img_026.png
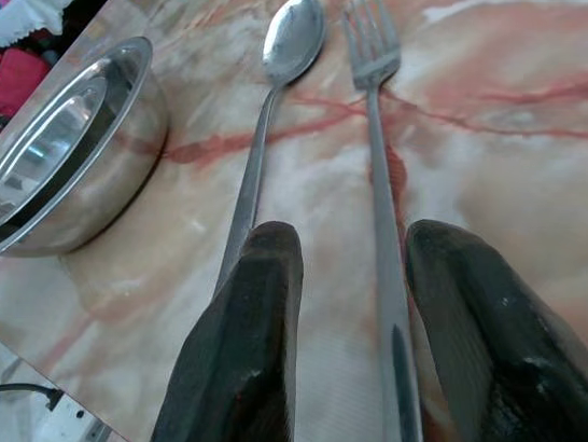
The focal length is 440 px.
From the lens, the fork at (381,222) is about 5.4 inches away.
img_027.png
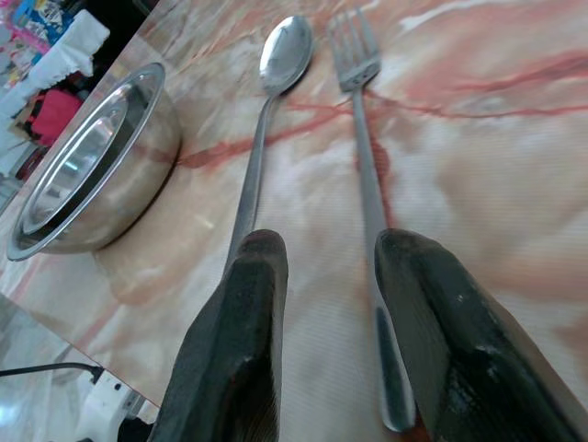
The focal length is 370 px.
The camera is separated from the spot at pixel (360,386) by 4.0 inches.
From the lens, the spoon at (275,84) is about 8.7 inches away.
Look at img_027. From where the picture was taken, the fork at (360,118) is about 6.3 inches away.
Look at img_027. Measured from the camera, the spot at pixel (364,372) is 4.1 inches away.
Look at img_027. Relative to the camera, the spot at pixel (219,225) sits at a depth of 7.3 inches.
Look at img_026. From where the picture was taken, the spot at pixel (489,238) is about 4.5 inches away.
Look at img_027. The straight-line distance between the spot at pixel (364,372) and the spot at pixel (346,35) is 7.3 inches.
